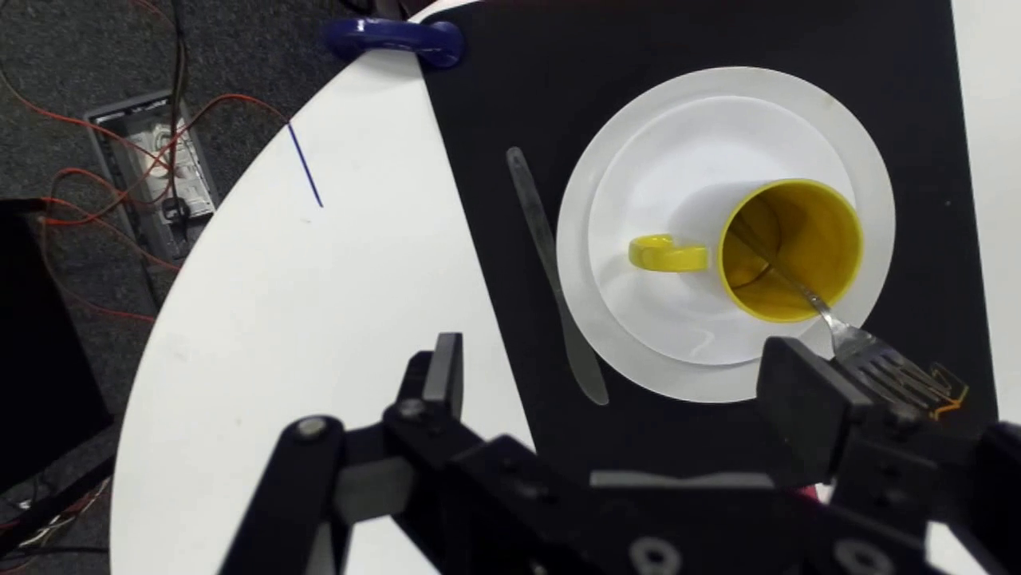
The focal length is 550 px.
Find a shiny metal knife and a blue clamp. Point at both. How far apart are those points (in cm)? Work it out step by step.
Shiny metal knife: pixel (583, 362), depth ≈ 44.0 cm
Blue clamp: pixel (352, 34), depth ≈ 36.2 cm
Difference across the image ≈ 28.1 cm
Depth difference = 44.0 - 36.2 = 7.8 cm
Total distance = √(difference across the image² + depth difference²) = √(28.1² + 7.8²) = 29.2 cm
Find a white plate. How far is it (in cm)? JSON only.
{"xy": [707, 384], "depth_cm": 41.4}
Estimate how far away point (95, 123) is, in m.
1.12
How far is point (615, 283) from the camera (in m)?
0.40
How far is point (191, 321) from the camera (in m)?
0.44
